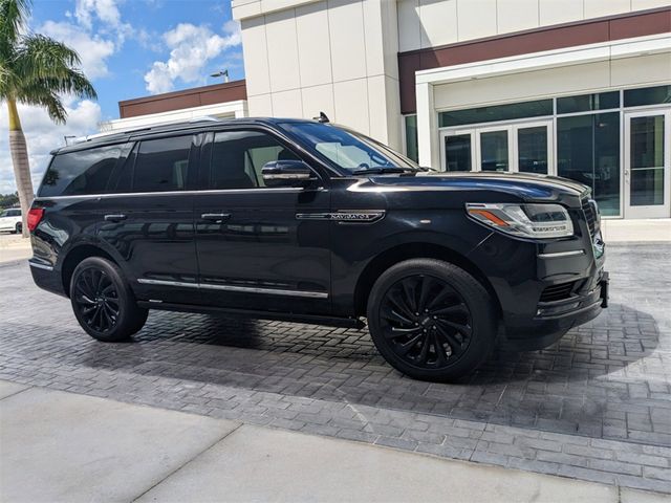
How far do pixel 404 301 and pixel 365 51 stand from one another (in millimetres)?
12884

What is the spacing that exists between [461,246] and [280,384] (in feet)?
5.68

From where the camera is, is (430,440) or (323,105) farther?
(323,105)

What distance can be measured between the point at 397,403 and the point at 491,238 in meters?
1.27

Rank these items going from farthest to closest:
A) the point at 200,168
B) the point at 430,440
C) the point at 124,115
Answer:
the point at 124,115
the point at 200,168
the point at 430,440

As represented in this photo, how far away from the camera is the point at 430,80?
15102 millimetres

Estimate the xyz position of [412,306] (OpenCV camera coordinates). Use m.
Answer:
(0.55, 0.39, 3.99)

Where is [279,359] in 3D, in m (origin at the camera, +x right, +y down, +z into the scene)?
(-0.49, 0.95, 4.89)

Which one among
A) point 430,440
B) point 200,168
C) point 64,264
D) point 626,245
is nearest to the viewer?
point 430,440

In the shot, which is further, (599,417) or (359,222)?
(359,222)

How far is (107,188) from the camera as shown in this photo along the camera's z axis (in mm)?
5473

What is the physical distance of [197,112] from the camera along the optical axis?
19.3 m

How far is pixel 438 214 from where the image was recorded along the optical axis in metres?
3.83

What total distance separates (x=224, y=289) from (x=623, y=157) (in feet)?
40.9

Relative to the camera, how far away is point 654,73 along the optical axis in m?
13.3

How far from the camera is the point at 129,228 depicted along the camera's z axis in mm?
5266

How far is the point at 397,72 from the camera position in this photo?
52.9 feet

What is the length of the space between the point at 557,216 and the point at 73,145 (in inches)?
190

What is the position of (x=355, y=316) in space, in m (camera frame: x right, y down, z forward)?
(0.16, 0.50, 4.32)

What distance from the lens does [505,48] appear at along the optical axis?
14.5 m

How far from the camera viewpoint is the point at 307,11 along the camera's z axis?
53.0 ft

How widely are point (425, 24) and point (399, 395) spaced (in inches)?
548

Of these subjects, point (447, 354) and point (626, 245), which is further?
point (626, 245)
